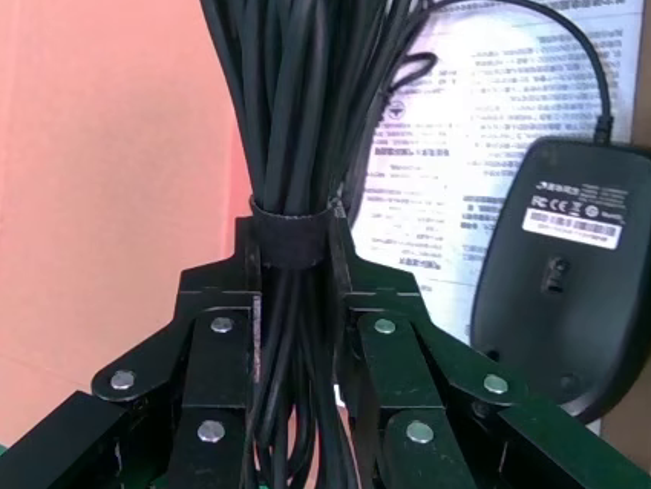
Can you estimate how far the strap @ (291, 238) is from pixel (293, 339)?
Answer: Approx. 25mm.
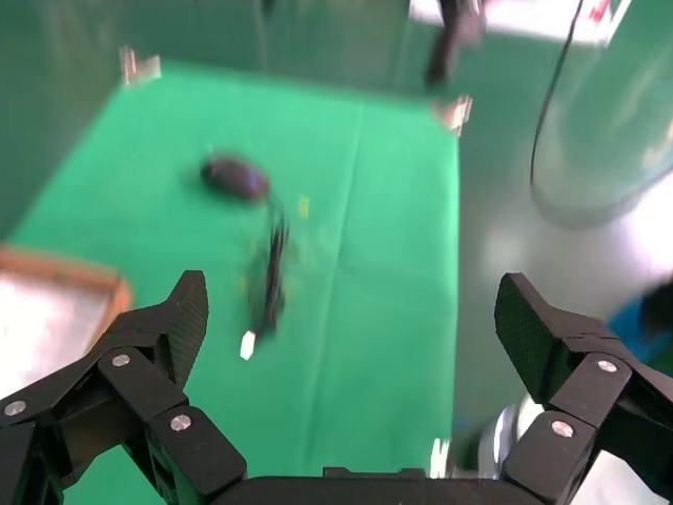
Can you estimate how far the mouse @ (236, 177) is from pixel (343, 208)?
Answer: Approx. 155mm.
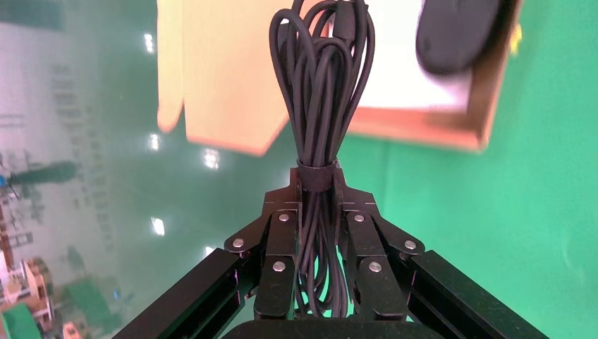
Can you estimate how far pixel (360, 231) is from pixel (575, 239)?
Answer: Approx. 211mm.
